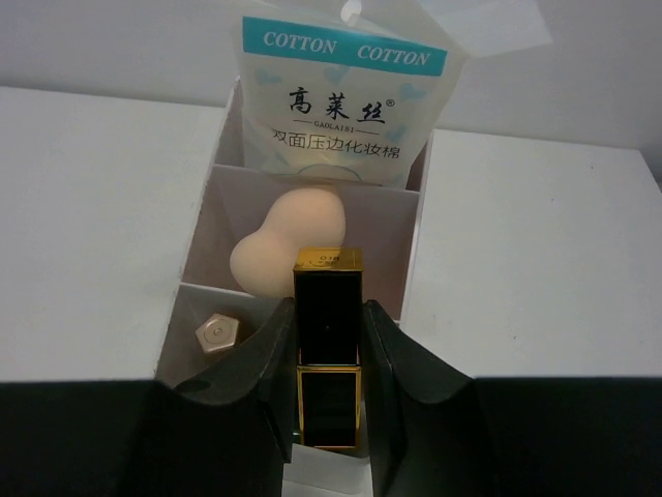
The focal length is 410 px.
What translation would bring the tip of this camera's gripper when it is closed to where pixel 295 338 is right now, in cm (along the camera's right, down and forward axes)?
(-1.0, 0.4, -2.8)

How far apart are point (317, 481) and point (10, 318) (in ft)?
0.719

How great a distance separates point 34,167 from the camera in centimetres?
35.4

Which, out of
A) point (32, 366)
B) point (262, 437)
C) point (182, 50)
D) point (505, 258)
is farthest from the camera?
point (182, 50)

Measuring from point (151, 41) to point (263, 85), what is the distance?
33.6 cm

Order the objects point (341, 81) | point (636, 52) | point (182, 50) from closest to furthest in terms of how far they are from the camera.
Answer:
point (341, 81) → point (636, 52) → point (182, 50)

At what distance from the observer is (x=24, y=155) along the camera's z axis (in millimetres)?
365

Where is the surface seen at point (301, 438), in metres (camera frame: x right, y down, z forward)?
(-0.013, 0.065, 0.142)

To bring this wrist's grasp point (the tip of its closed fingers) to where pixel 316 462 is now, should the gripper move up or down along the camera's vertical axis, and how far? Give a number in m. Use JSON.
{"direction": "down", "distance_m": 0.066}

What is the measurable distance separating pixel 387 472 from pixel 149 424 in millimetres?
60

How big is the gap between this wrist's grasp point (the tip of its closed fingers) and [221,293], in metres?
0.046

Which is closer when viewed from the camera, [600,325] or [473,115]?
[600,325]

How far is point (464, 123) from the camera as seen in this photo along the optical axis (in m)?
0.398

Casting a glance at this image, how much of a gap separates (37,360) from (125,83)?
0.314 m

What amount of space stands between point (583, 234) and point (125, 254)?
0.343 meters

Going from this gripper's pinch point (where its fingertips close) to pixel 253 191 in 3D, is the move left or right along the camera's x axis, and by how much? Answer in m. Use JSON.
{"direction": "left", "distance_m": 0.036}

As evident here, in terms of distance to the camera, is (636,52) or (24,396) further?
(636,52)

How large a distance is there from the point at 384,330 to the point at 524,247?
226 mm

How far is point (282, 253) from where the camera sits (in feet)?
0.522

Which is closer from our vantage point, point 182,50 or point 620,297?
point 620,297

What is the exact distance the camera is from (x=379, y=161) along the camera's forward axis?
0.152 m

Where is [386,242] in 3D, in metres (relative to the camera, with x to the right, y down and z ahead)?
(0.022, -0.005, 0.190)

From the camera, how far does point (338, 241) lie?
0.550 ft

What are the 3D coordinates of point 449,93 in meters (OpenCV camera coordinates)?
(0.036, -0.052, 0.132)

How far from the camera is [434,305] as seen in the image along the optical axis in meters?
0.267

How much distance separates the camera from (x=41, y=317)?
0.257 meters

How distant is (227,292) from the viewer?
0.533ft
